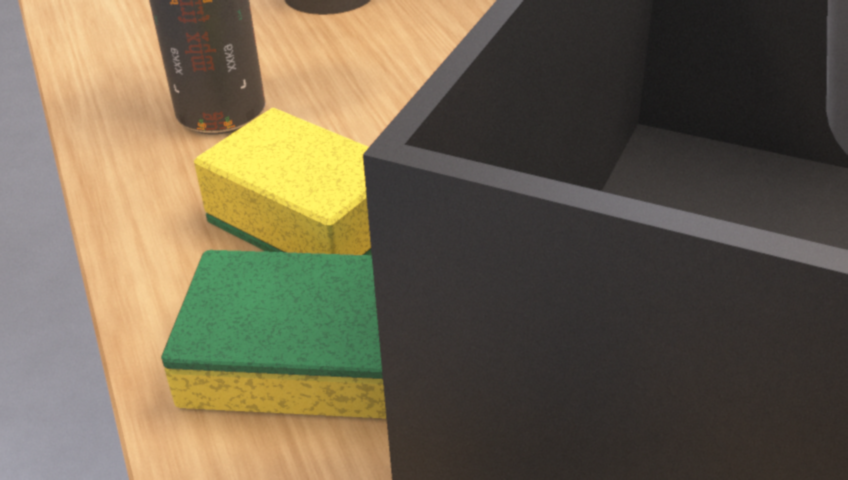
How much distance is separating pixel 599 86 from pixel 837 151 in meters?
0.154

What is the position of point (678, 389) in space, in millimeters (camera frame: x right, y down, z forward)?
(67, 40, 268)

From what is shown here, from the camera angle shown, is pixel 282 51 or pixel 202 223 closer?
pixel 202 223

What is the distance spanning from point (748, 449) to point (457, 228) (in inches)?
3.84

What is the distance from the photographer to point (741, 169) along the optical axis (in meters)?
0.534

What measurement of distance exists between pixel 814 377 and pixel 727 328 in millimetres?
24

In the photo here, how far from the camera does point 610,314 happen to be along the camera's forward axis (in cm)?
26.2

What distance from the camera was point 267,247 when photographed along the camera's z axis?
0.496 metres

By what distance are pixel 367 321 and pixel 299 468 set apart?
6.5 cm

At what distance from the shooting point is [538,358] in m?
0.284

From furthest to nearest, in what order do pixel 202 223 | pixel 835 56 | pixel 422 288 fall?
pixel 202 223 → pixel 835 56 → pixel 422 288

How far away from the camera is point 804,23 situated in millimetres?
495

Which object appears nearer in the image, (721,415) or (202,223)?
(721,415)

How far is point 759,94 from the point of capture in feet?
1.731

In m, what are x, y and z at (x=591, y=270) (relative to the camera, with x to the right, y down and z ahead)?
(0.042, 0.008, 0.256)

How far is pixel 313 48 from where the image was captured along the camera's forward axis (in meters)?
0.656

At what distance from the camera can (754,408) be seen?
26.0cm
